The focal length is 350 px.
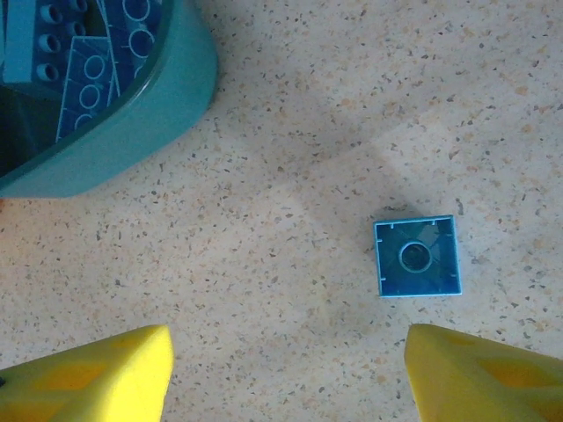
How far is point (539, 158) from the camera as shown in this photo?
148 mm

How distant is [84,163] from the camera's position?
0.509ft

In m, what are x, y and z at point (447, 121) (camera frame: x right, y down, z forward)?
(0.076, -0.043, 0.159)

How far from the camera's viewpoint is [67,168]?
0.493 feet

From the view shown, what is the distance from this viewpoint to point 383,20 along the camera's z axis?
16.8 centimetres

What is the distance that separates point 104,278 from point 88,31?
0.495ft

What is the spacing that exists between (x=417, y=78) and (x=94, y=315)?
0.738 ft

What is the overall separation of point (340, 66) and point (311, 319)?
128 millimetres

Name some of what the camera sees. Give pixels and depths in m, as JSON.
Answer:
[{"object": "light blue square brick", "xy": [417, 256], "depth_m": 0.143}]

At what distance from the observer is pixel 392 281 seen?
144mm

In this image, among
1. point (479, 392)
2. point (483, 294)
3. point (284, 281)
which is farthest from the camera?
point (284, 281)

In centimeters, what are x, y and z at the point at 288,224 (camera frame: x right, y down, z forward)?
(0.3, 0.5, 17.8)

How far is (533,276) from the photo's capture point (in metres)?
0.147

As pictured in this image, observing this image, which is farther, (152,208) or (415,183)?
(152,208)

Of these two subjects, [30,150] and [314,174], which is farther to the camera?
[30,150]

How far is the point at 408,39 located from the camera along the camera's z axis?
164mm

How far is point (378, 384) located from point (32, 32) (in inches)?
9.98

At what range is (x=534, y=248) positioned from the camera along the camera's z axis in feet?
0.484
